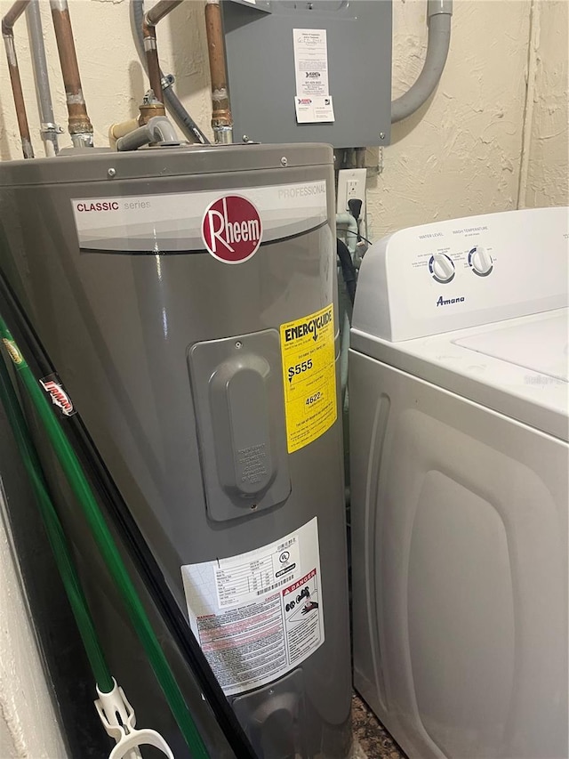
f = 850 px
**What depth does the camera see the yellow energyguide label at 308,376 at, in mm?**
1195 millimetres

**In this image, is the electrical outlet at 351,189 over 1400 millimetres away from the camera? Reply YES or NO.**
YES

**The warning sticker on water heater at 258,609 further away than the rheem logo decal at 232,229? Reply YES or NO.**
YES

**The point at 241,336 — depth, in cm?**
111 centimetres

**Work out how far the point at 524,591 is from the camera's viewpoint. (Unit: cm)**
117 centimetres

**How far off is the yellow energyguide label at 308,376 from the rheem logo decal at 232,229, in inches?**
10 inches

